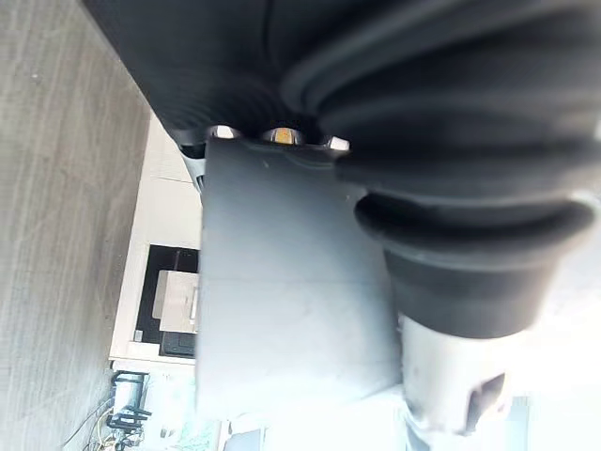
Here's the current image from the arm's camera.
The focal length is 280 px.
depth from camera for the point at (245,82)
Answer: 73 mm
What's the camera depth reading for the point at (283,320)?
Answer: 71 mm
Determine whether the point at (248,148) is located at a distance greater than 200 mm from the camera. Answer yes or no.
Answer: No
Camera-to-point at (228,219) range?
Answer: 74 mm
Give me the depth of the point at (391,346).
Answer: 76 mm
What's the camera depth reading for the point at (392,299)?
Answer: 78 mm
